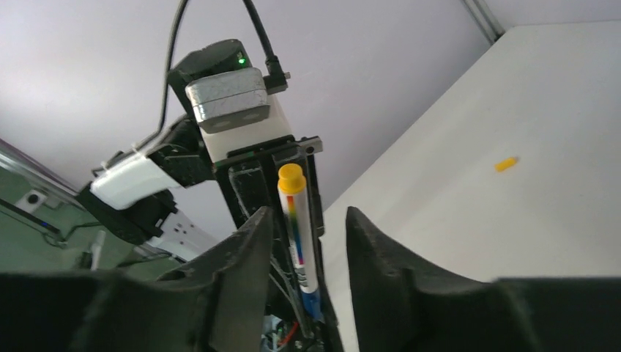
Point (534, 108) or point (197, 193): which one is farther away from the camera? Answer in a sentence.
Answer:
Of the pair point (534, 108) and point (197, 193), the one farther out is point (197, 193).
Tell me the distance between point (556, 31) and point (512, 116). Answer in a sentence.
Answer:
From point (556, 31) to point (512, 116) it is 8.7 in.
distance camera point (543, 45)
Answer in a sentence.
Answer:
From where the picture was taken, point (543, 45) is about 24.4 in away.
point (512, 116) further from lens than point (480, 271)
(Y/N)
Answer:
Y
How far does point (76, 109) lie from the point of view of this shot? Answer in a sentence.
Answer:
The camera sees point (76, 109) at a depth of 28.8 in.
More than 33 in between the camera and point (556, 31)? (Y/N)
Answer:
N
